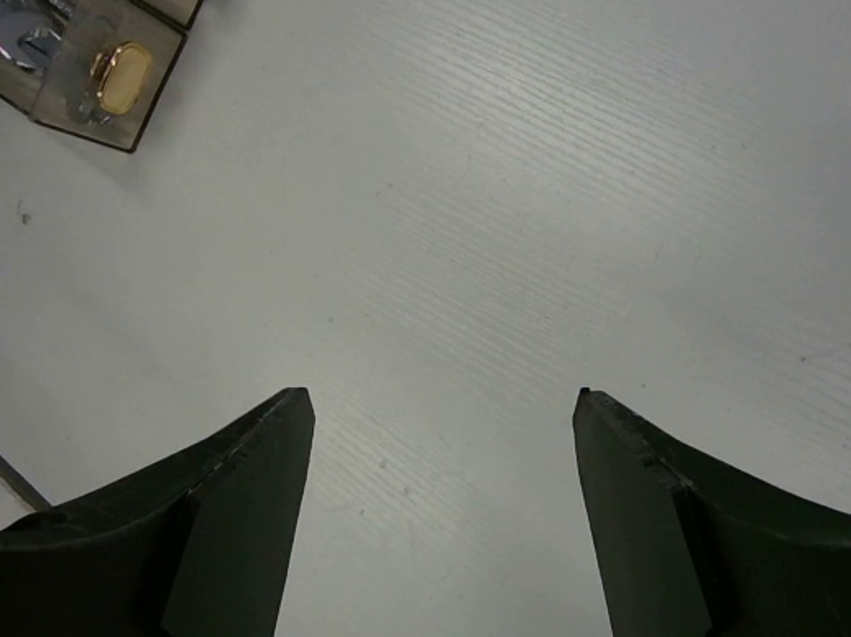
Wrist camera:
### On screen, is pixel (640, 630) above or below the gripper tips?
below

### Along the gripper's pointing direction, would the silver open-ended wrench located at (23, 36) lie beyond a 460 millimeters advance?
no

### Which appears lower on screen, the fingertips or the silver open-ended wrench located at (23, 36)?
the fingertips

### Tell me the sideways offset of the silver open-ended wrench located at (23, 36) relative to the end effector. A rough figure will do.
left by 257 millimeters

